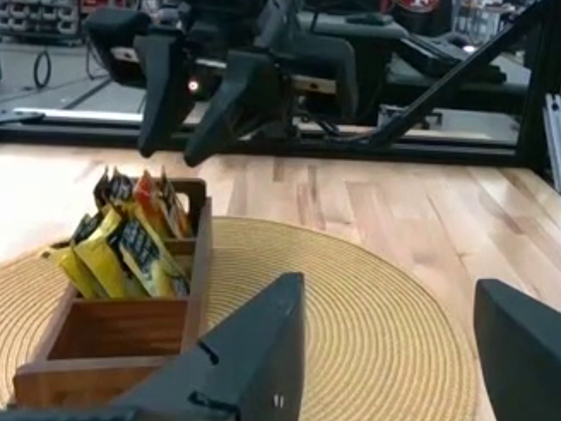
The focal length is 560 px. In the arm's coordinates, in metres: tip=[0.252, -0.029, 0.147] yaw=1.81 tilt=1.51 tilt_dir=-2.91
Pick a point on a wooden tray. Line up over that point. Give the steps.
Wooden tray: pixel (139, 332)
Where the gripper would land: below the image
Gap right in the image ≈ -0.102 m
Gap up in the image ≈ 0.127 m
Image right, in the arm's axes = (cos(yaw), sin(yaw)) = (cos(1.81), sin(1.81)) = (-0.237, 0.972)
Image up, in the arm's axes = (-sin(yaw), cos(yaw)) = (-0.972, -0.237)
Move = gap right * image right + gap up * image up = -0.102 * (-0.237, 0.972) + 0.127 * (-0.972, -0.237) = (-0.099, -0.129) m
Goal = tip + move = (0.252, -0.029) + (-0.099, -0.129) = (0.153, -0.158) m
Distance to move = sqrt((-0.099)^2 + (-0.129)^2) = 0.163 m
Lined up before the move (within 0.02 m)? 0.163 >= 0.02, so no
